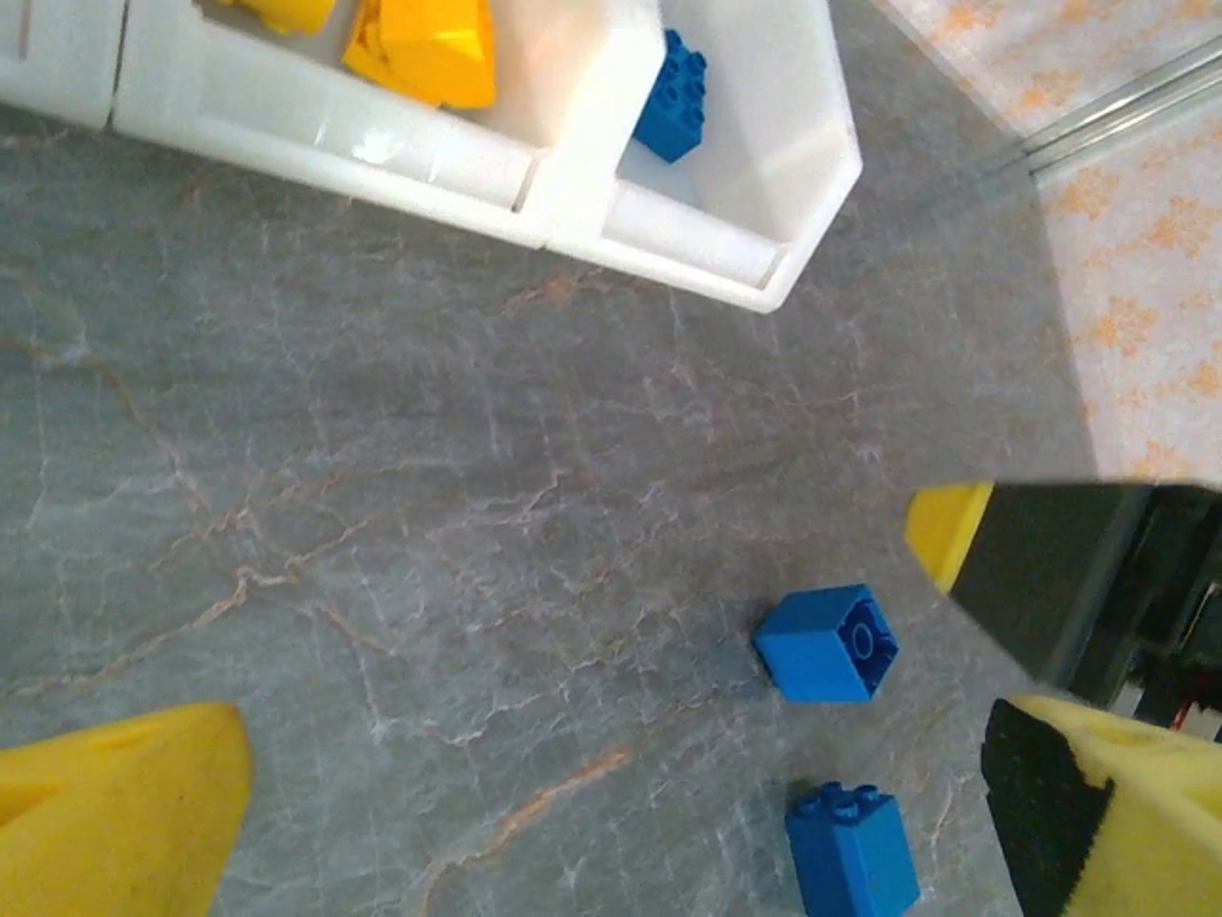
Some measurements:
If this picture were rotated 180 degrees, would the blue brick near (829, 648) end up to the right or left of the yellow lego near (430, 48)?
left
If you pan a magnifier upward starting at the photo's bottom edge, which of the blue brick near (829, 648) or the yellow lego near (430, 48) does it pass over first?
the blue brick
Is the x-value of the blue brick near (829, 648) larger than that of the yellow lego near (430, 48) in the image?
yes
